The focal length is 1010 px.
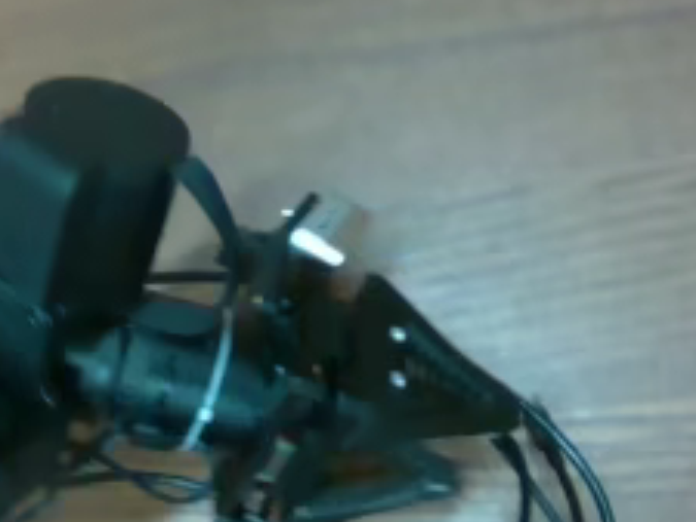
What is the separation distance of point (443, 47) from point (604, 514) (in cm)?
25.5

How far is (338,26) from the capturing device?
1.867 feet

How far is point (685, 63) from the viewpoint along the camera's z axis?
0.547 meters

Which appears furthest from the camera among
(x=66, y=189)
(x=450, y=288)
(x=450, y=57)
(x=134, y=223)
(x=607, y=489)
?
(x=450, y=57)

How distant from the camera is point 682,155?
533 mm

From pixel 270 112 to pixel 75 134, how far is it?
0.853 ft

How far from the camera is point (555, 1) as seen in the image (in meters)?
0.563

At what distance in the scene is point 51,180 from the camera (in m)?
0.288

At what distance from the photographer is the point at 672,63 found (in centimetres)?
54.7

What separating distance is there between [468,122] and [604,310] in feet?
0.395

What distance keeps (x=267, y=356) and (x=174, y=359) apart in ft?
0.110

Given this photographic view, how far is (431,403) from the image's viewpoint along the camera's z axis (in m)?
0.381

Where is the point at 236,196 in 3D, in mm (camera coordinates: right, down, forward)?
(-62, -35, 545)

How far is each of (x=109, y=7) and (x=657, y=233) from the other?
32.7 centimetres

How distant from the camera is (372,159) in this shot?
545mm

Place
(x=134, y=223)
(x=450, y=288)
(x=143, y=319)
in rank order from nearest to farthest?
(x=134, y=223) < (x=143, y=319) < (x=450, y=288)

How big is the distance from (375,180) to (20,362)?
0.879 feet

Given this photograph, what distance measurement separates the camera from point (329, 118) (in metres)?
0.554

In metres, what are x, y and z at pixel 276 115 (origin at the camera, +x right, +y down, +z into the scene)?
(-0.041, -0.079, 0.557)

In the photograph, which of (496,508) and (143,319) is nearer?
(143,319)

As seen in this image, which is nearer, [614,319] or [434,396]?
[434,396]

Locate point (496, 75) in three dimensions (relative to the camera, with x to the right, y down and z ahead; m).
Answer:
(0.076, -0.098, 0.553)

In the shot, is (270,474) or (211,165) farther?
(211,165)
